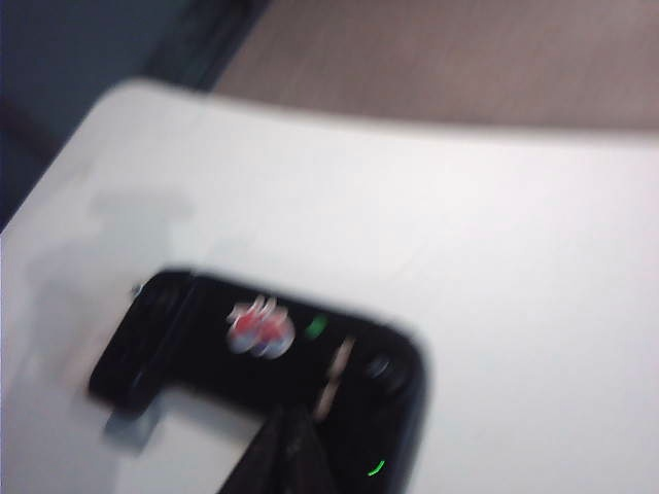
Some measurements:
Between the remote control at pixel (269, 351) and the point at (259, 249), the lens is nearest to the remote control at pixel (269, 351).
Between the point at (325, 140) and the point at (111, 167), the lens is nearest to the point at (325, 140).
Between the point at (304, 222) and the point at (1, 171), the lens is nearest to the point at (304, 222).
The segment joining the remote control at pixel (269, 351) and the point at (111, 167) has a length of 295 mm.
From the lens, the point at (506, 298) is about 287 mm away.
